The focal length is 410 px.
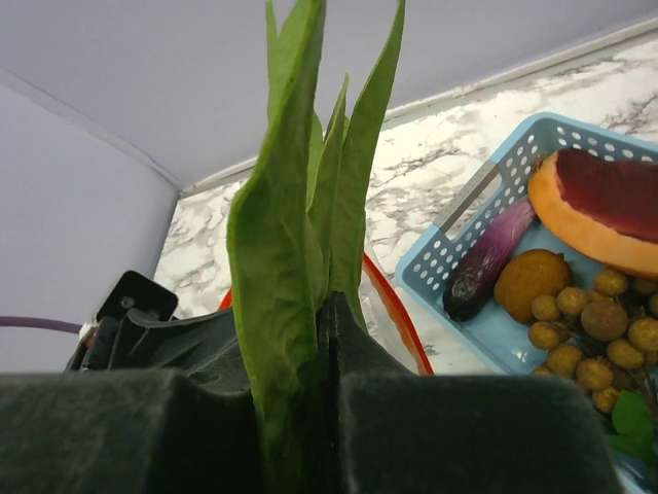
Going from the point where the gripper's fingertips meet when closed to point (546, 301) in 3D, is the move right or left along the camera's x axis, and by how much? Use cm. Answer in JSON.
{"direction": "right", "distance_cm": 17.7}

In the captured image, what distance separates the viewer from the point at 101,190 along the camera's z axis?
2.412 feet

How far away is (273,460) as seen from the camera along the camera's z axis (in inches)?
2.47

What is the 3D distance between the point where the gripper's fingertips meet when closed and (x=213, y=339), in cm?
4.8

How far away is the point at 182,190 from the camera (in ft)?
2.84

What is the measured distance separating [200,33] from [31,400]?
1.973 feet

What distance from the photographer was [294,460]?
7.4 cm

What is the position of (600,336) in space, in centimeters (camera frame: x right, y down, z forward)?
(18.8, 6.0, 27.8)

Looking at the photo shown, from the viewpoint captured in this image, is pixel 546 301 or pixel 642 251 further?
pixel 546 301

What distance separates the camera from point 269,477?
63 millimetres

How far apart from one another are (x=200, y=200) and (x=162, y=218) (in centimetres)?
10.9

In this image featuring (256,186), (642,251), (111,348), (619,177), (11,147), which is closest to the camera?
(256,186)

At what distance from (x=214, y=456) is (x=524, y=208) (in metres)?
0.42

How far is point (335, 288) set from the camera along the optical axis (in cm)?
13.6

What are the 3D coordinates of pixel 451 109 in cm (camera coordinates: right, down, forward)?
(16.3, -18.7, 54.3)

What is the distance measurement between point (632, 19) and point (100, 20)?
0.65m

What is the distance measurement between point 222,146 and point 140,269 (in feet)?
0.93

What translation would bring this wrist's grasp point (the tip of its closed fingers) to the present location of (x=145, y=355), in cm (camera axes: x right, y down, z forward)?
(-8.3, 3.4, 4.7)

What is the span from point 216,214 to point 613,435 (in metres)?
0.65

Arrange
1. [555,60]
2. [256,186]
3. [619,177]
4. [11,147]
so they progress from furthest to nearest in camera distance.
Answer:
[11,147] → [555,60] → [619,177] → [256,186]

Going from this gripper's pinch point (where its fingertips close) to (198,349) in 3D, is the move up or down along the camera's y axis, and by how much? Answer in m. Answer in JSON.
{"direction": "down", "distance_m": 0.024}

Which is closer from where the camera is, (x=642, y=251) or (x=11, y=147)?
(x=642, y=251)

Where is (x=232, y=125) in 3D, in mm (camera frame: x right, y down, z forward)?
(-167, -211, 688)

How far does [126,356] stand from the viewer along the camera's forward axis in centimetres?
19.7

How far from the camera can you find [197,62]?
57.6 centimetres

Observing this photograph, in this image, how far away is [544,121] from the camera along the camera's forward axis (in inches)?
14.49

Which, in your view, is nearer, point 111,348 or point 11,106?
point 111,348
